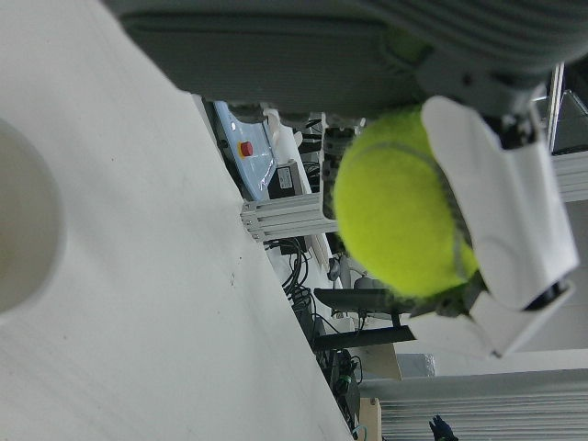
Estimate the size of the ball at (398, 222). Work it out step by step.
True size: about 4.9 cm
Opposite edges: (364, 131), (426, 296)
Size in the image = sqrt((426 - 364)^2 + (296 - 131)^2) = 176 px
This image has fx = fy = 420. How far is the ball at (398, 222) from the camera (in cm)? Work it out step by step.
Depth = focal length * true size / size in the image = 420 * 4.9 / 176 = 11.7 cm
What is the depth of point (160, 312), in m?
0.438
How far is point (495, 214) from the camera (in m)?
0.086
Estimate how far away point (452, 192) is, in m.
0.101
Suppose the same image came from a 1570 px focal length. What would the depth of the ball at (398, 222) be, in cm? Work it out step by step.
Depth = focal length * true size / size in the image = 1570 * 4.9 / 176 = 43.7 cm
